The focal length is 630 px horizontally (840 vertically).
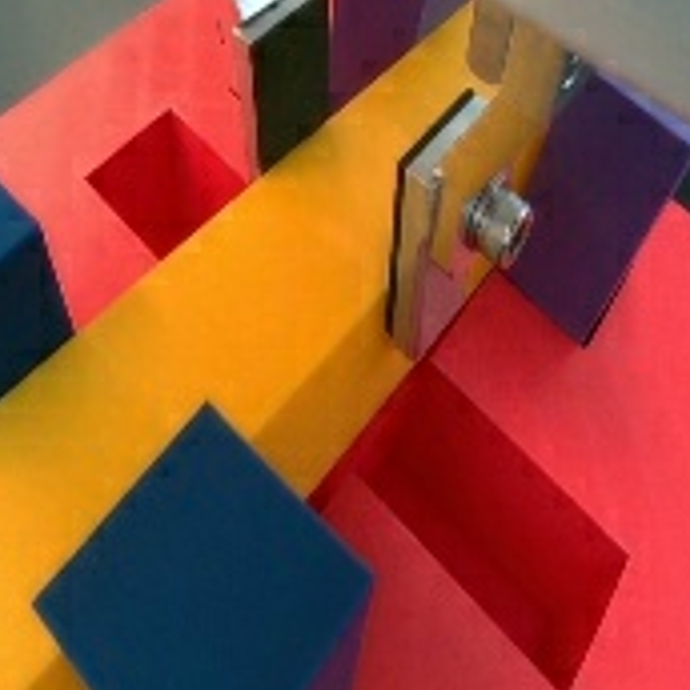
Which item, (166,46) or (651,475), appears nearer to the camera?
(651,475)

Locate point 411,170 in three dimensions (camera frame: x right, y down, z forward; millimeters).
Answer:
(11, -22, 109)

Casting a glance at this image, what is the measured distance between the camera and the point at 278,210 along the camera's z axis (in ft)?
0.45

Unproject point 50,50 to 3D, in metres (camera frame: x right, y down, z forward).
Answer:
(-0.133, -0.100, 0.280)

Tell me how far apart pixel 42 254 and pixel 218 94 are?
0.11 m

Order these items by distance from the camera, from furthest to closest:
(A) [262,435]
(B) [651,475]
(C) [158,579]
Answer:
(B) [651,475], (A) [262,435], (C) [158,579]

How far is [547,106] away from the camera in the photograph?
0.340ft

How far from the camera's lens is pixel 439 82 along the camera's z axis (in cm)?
16.1

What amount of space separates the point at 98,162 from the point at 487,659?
14.9 cm

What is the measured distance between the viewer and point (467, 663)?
13.8 centimetres

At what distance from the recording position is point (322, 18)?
13.6cm

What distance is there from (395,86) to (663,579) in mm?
113

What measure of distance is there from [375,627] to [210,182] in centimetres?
12.0

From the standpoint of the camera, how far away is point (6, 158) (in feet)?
0.59

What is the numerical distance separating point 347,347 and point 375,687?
0.06 meters

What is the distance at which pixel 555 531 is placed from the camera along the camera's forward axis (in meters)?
0.17

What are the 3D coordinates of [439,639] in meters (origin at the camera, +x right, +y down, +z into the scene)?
(0.021, 0.050, 0.140)

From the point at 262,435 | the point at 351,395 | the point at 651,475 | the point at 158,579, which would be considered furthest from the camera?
the point at 651,475

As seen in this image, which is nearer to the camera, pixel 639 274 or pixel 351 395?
pixel 351 395

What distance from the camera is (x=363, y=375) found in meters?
0.14

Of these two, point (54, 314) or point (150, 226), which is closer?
point (54, 314)

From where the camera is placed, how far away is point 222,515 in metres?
0.09

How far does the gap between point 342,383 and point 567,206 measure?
0.08 metres
